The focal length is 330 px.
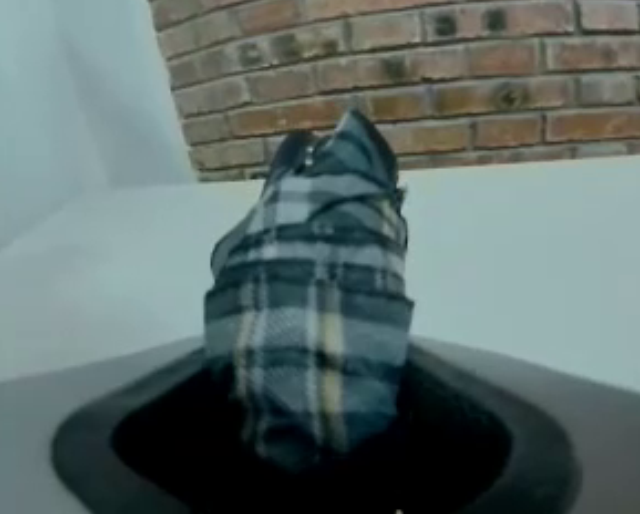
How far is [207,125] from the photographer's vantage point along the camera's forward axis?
59.1 centimetres

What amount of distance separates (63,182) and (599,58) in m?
0.914

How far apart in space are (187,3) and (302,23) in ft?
0.730

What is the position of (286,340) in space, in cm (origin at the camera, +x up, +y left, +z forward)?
(-2.0, 0.8, 8.0)

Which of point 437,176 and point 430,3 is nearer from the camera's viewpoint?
point 437,176

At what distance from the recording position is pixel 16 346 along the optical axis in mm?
228

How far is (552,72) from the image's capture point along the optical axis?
410 millimetres

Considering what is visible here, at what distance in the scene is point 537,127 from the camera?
1.540 feet

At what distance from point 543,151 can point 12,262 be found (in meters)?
0.804

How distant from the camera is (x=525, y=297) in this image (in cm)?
19.7

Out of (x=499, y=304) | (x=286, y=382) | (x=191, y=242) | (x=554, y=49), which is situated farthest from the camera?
(x=554, y=49)

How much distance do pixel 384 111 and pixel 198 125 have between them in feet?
1.187

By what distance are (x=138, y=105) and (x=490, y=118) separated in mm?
613

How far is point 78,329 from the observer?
0.238 meters

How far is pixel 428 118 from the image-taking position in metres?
0.502

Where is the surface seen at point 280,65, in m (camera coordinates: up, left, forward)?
(0.318, 0.067, 0.495)

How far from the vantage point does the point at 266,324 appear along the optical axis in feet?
0.266

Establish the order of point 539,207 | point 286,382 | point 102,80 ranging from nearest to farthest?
1. point 286,382
2. point 539,207
3. point 102,80

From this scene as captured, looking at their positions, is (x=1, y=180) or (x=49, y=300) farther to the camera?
(x=1, y=180)

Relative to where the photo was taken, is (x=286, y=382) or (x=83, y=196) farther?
(x=83, y=196)

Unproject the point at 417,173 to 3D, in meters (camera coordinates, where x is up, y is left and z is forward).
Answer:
(0.088, -0.108, 0.352)

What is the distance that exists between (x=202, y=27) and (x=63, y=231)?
0.410 metres

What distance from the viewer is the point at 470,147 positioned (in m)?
0.516
